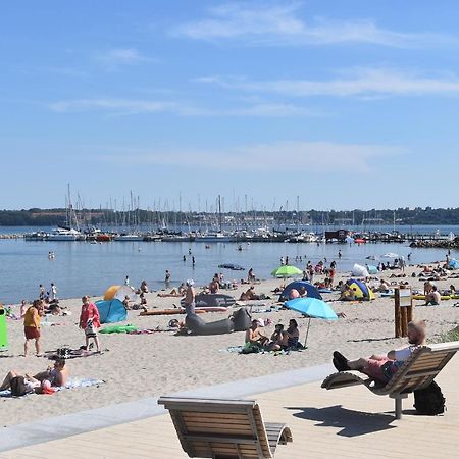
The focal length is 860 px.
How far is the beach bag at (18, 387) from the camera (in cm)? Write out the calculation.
Endpoints: (18, 375), (18, 396)
Physical size ≈ 32.1 cm
Size in the image = 396 - 375 = 21 px
Distance from the camera = focal length · physical size / size in the image = 860 · 32.1 / 21 = 1314.6 cm
